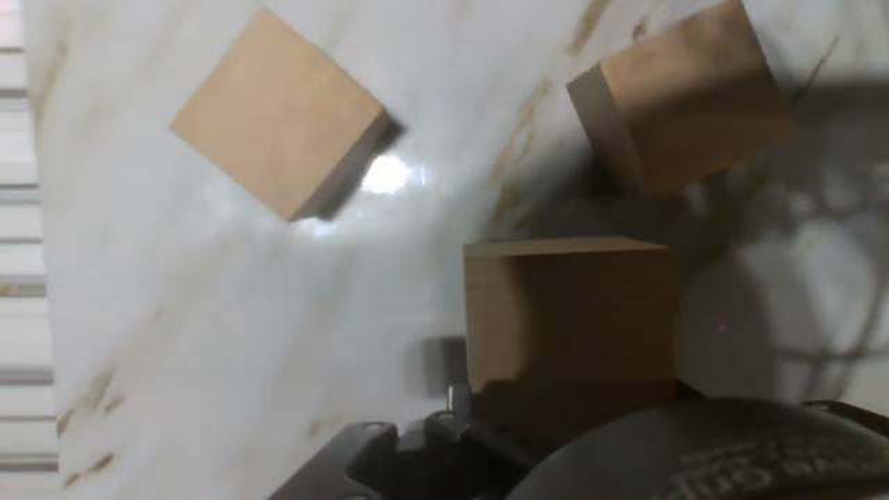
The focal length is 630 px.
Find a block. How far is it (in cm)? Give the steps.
Position in the image: (681, 106)
Endpoints: (594, 146), (767, 64)
Span in pixels = sqrt((767 - 594)**2 + (146 - 64)**2) = 191 px
True span ~ 7.8 cm
Distance from the camera = focal length * true span / span in pixels = 630 * 7.8 / 191 = 25.7 cm
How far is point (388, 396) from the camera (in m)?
0.317
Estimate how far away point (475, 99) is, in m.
0.303
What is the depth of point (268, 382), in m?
0.314
